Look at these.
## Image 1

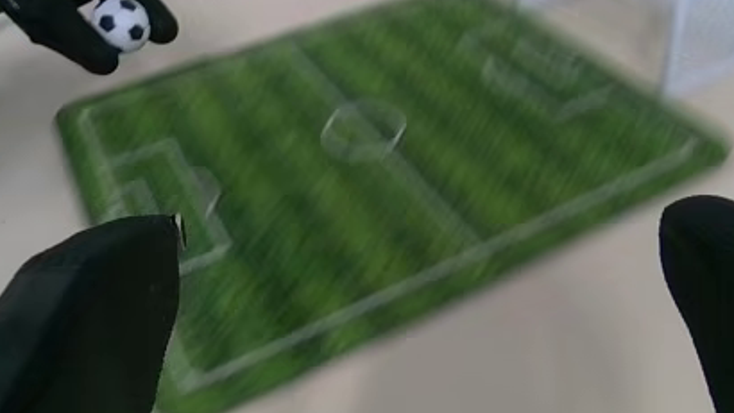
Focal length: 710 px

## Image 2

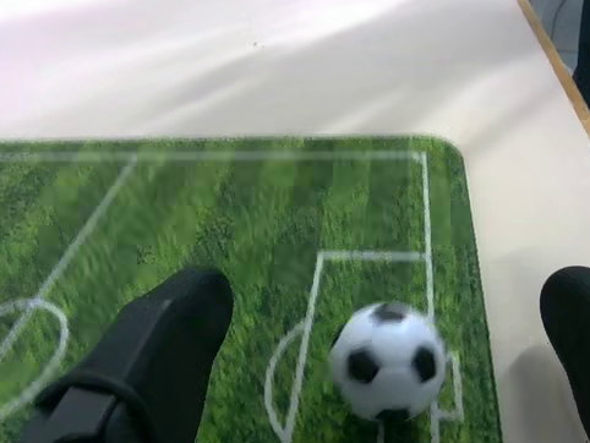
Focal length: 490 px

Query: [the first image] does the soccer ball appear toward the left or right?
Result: Left.
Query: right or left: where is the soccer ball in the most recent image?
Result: Right.
